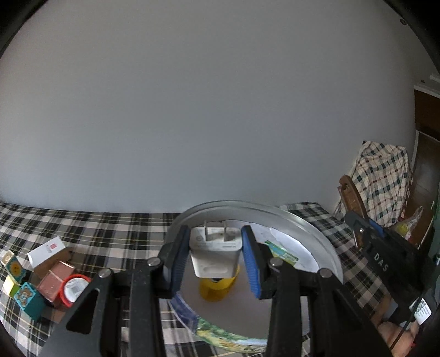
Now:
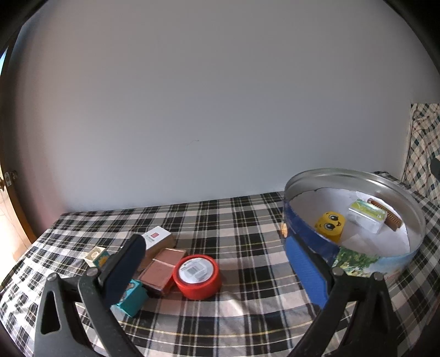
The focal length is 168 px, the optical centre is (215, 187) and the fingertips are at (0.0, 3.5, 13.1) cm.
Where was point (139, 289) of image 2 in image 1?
[36, 298]
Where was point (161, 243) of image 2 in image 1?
[57, 255]
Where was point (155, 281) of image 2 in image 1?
[48, 293]
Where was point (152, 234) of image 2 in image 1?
[51, 245]
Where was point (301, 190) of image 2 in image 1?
[203, 220]
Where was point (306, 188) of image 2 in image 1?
[210, 218]
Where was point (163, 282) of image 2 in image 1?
[53, 295]
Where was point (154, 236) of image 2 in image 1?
[52, 247]
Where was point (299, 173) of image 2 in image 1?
[204, 203]
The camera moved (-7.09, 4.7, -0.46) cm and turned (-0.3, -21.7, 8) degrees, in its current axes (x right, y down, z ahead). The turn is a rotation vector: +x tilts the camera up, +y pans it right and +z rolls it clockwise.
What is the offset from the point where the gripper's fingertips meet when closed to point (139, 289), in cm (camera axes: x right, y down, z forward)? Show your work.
Match in image 1: (36, 298)
Lens distortion: too large to triangulate
Estimated depth ≈ 15.1 cm
Right of the camera ≈ -8.6 cm
Down from the camera ≈ 11.5 cm
Offset = (right, down, depth) - fingertips = (-8.6, 11.5, 15.1) - (0.0, 3.5, 13.1) = (-8.6, 8.0, 2.0) cm
Between the fingers? no
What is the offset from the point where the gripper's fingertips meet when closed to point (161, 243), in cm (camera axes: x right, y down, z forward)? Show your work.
Match in image 1: (57, 255)
Lens distortion: too large to triangulate
Estimated depth ≈ 23.3 cm
Right of the camera ≈ -8.0 cm
Down from the camera ≈ 8.4 cm
Offset = (right, down, depth) - fingertips = (-8.0, 8.4, 23.3) - (0.0, 3.5, 13.1) = (-8.0, 4.9, 10.2) cm
Between the fingers? no
